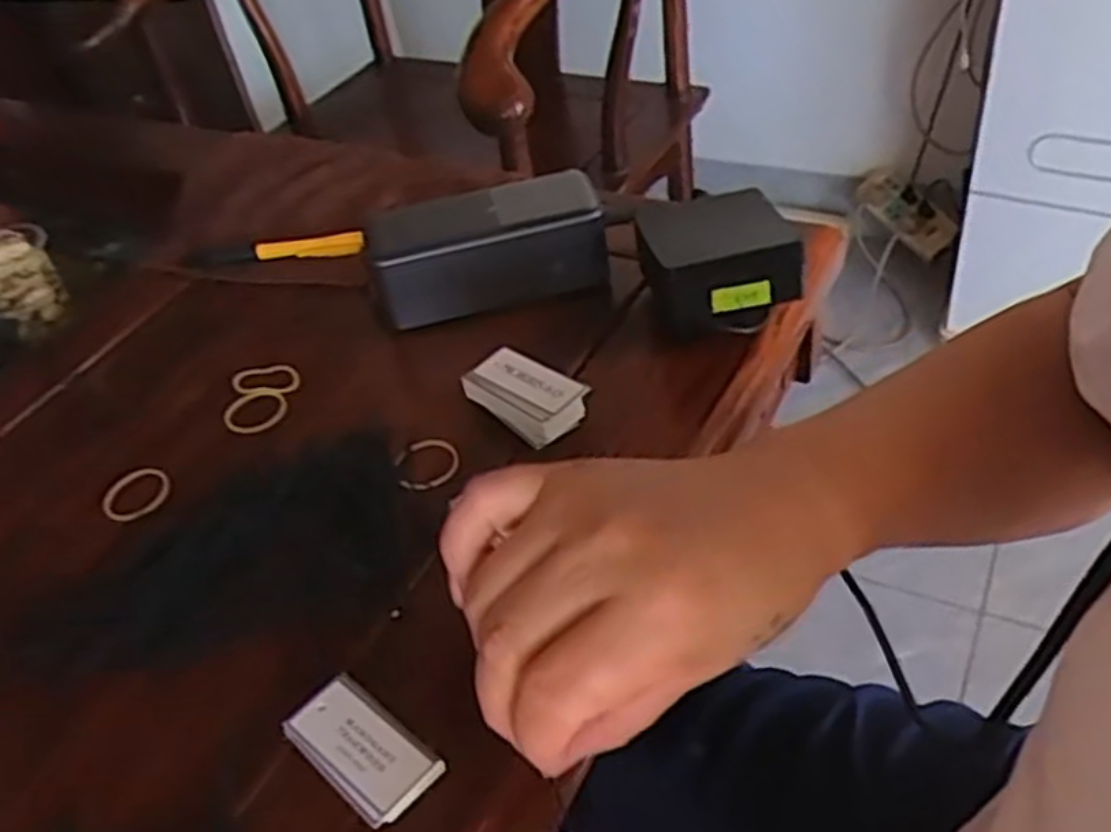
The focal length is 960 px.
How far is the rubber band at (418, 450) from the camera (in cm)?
45.5
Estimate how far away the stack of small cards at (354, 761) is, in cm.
34.4
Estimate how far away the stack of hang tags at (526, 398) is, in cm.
46.7
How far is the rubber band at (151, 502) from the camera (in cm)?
47.1
